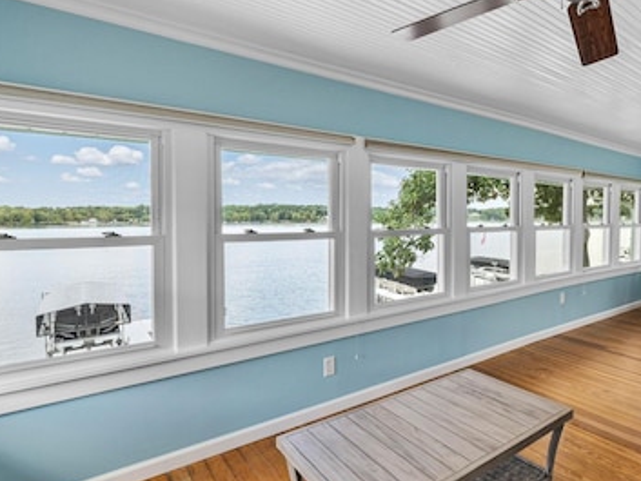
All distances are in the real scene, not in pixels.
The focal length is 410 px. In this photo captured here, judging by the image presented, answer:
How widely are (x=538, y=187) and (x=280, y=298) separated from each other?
10.2ft

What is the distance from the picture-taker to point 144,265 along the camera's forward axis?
2.53m

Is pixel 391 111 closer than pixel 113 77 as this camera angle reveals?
No

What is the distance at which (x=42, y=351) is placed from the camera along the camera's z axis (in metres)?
2.38

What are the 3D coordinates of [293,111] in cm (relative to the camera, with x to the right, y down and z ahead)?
(-12, -84, 272)

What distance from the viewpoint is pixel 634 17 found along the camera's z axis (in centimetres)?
166

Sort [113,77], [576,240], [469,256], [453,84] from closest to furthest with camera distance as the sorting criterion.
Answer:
[113,77]
[453,84]
[469,256]
[576,240]

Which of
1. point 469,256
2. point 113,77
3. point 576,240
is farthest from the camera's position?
point 576,240

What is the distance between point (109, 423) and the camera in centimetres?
244

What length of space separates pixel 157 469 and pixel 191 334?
701 mm

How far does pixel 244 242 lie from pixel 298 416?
3.91 feet

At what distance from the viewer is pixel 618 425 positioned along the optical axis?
7.76 feet

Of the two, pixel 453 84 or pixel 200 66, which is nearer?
pixel 200 66

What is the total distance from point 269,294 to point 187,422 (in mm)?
803

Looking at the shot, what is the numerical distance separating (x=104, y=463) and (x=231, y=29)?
7.63ft

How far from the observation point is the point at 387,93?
3.02 m

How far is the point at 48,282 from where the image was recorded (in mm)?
2378

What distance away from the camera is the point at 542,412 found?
5.61 feet

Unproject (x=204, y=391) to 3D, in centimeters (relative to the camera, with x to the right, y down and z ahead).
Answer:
(-59, 85, 263)

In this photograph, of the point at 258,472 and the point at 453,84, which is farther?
the point at 453,84

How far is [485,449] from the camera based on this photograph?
1.53 metres

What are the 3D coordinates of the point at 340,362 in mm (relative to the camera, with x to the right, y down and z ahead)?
(197, 846, 2979)

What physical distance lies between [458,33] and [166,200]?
186cm
